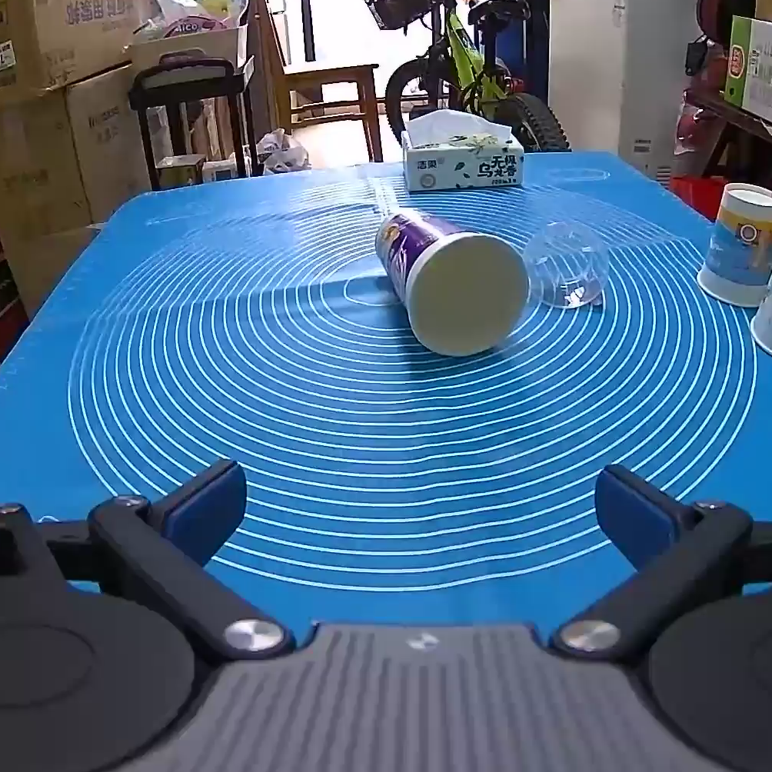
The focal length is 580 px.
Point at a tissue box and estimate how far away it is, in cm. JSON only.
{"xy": [451, 150], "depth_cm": 61.8}
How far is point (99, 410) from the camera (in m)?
0.335
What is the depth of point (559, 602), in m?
0.221
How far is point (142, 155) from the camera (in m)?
0.980
